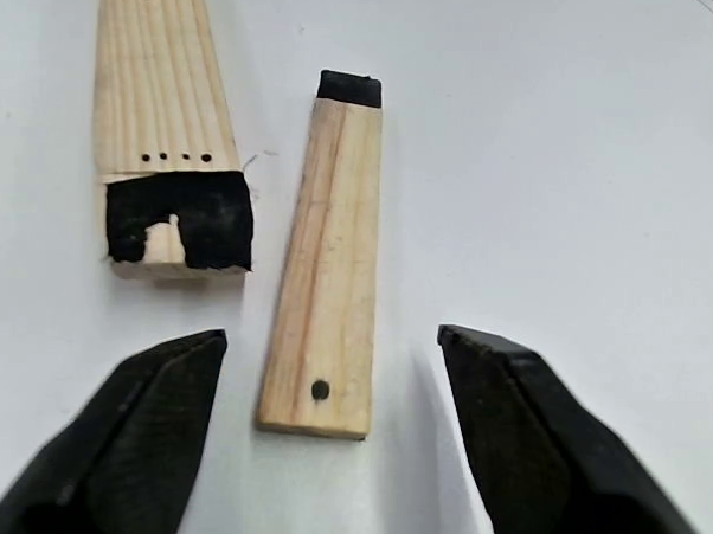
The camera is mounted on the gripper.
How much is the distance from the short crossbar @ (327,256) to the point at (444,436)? 0.062 m
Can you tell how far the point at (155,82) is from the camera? 0.120 m
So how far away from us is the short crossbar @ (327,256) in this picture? 0.110 m
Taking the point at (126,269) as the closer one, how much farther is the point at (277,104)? 0.052 m
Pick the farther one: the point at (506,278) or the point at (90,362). The point at (506,278)
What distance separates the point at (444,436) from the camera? 0.099 m
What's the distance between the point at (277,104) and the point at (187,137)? 0.046 m
